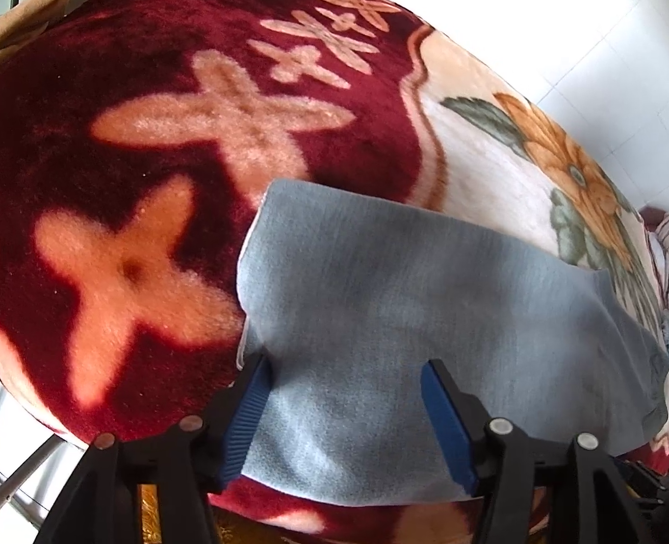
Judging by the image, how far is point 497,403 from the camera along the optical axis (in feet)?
0.471

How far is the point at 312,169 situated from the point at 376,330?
0.098 metres

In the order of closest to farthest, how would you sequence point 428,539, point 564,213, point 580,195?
point 428,539 → point 564,213 → point 580,195

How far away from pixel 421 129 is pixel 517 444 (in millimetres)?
274

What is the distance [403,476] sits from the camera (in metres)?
0.112

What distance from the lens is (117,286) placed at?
0.102 metres

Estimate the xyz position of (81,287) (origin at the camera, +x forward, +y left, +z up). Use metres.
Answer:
(0.095, 0.101, -0.005)

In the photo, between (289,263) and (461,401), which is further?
(289,263)

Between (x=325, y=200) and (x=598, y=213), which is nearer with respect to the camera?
(x=325, y=200)

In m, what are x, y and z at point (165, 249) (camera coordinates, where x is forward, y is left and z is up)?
(0.117, 0.070, 0.010)

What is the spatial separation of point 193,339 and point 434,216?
0.443ft

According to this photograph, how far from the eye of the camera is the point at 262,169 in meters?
0.159

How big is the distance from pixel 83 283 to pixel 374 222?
5.35 inches

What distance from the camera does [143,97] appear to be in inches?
5.36

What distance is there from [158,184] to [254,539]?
0.189 m

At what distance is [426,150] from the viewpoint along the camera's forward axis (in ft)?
0.807

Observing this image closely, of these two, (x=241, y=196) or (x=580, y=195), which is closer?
(x=241, y=196)

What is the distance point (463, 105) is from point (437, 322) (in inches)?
14.99

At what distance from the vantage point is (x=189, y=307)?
4.48 inches

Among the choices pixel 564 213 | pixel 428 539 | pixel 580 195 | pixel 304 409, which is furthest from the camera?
pixel 580 195

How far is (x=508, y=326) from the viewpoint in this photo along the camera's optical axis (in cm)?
16.7

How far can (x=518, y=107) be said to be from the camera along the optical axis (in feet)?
1.671

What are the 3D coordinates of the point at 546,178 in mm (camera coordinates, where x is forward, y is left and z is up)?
(381, -321, 146)
